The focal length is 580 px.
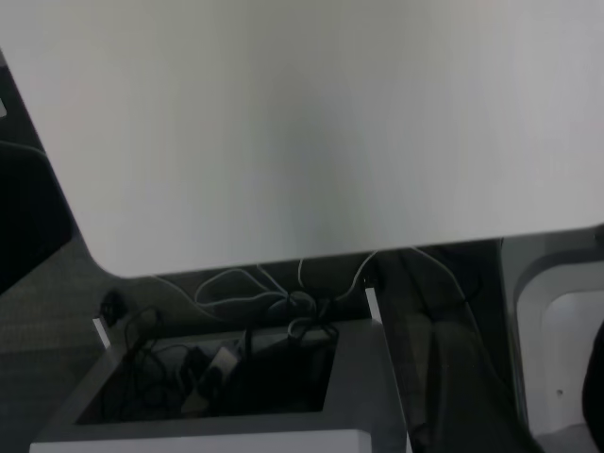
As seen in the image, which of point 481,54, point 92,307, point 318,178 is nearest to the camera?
point 481,54

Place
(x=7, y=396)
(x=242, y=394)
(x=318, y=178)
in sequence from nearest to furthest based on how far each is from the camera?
1. (x=318, y=178)
2. (x=242, y=394)
3. (x=7, y=396)

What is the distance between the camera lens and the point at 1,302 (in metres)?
1.61

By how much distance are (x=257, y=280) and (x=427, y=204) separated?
3.414 feet

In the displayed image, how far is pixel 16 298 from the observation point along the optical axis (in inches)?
62.78

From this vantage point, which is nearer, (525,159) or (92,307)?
(525,159)

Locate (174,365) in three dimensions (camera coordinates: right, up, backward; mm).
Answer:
(-345, -341, -1493)

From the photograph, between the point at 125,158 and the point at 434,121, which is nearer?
the point at 434,121

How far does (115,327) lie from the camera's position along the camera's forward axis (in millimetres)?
1573

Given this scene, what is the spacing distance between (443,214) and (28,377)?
163.5 cm

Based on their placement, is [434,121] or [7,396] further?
[7,396]

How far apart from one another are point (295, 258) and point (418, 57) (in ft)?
0.59

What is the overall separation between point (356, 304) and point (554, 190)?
1027 millimetres

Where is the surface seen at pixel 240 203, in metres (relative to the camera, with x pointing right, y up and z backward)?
(-0.054, 0.024, -0.455)

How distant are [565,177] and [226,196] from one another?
247mm

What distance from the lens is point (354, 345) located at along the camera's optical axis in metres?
1.24

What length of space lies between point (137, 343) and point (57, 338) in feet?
0.81

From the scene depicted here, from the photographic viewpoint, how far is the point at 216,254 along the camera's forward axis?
0.48 meters

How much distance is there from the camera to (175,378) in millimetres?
1475

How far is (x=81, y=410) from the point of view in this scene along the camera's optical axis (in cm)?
133.8

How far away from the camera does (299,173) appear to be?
435 mm

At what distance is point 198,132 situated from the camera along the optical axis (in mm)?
437

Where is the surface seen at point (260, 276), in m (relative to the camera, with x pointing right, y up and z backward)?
(-0.119, -0.106, -1.428)
